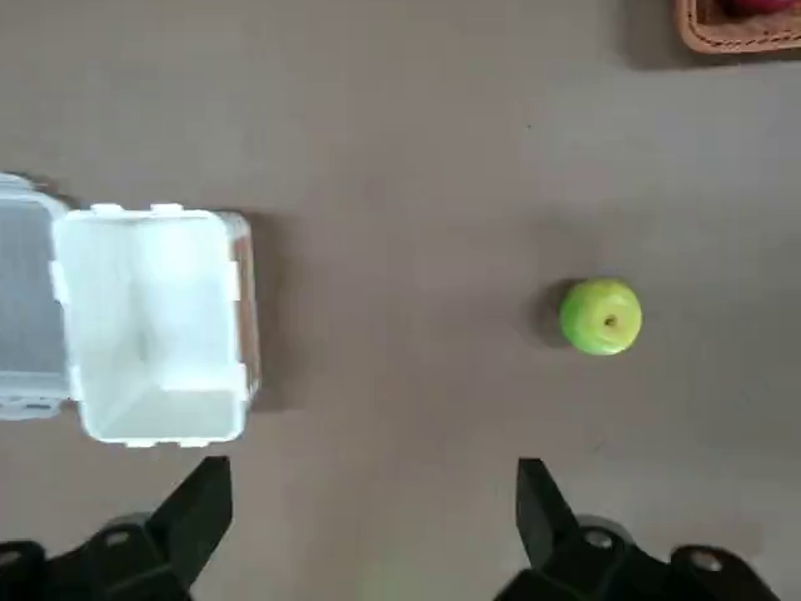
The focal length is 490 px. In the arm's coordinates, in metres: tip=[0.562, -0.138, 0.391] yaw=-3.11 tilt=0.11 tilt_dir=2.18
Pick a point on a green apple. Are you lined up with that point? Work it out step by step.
Green apple: at (598, 312)
Going straight down, the gripper lands at: (380, 277)
Error right in the image ≈ 0.223 m
Error up in the image ≈ -0.029 m
Image right, in the arm's axes = (cos(yaw), sin(yaw)) = (cos(-3.11), sin(-3.11)) = (-1.000, -0.032)
Image up, in the arm's axes = (-sin(yaw), cos(yaw)) = (0.032, -1.000)
Move = error right * image right + error up * image up = 0.223 * (-1.000, -0.032) + (-0.029) * (0.032, -1.000) = (-0.224, 0.022) m
Target = tip + move = (0.562, -0.138) + (-0.224, 0.022) = (0.338, -0.116) m
Length of the move = sqrt((-0.224)^2 + 0.022^2) = 0.225 m
Lined up (within 0.02 m)? 0.225 >= 0.02, so no
